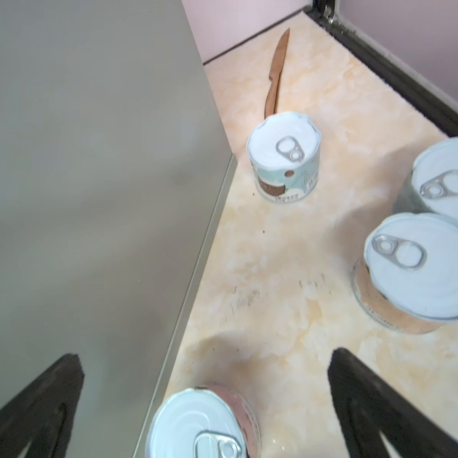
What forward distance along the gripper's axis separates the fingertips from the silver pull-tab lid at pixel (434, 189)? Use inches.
4.9 in.

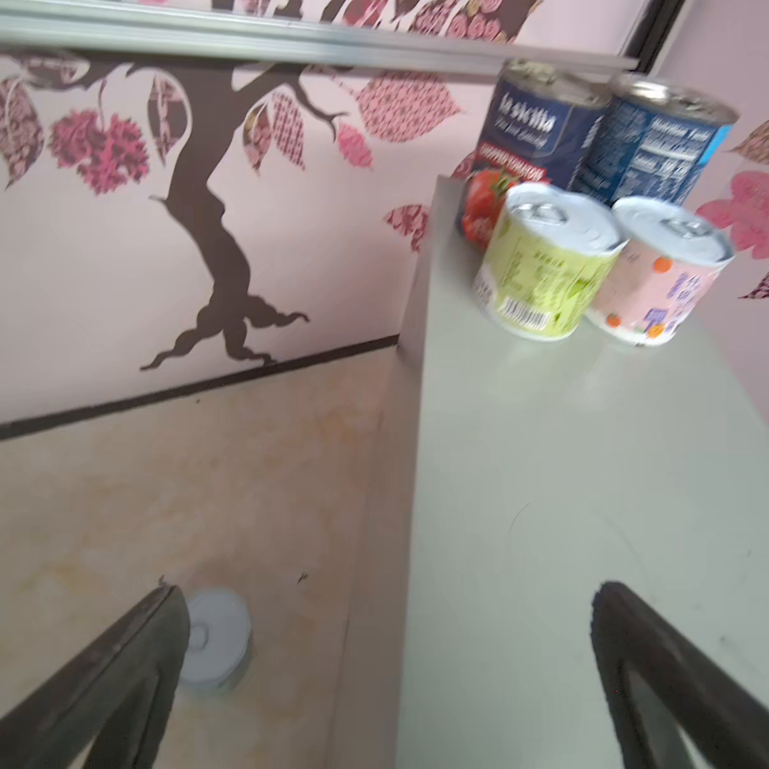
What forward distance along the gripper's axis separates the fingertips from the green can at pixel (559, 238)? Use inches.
7.1 in.

